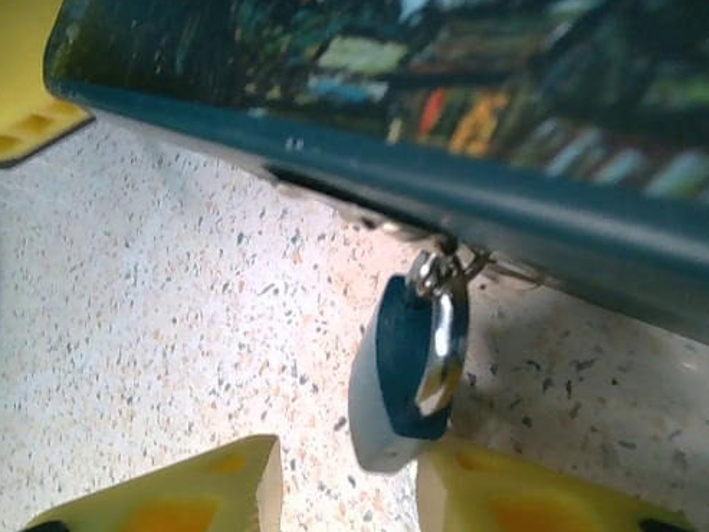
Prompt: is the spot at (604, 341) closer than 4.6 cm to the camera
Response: No.

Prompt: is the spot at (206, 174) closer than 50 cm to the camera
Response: Yes.

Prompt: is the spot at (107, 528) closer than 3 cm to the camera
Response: No.

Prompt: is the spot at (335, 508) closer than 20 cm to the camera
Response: Yes.

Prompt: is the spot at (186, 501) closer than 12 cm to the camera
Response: Yes.

